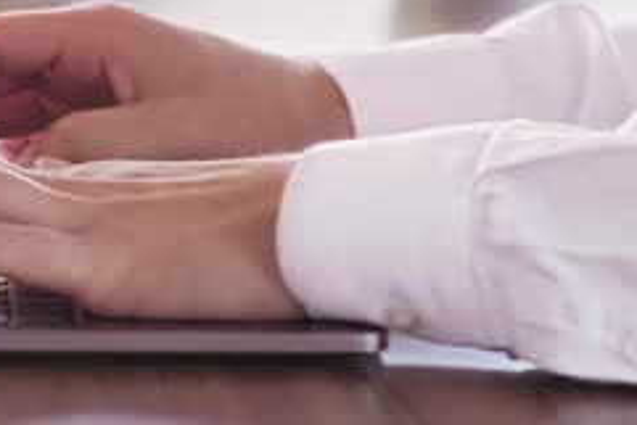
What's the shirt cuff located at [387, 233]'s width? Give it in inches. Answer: 3.1 in
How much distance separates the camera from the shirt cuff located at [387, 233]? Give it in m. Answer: 1.285 m
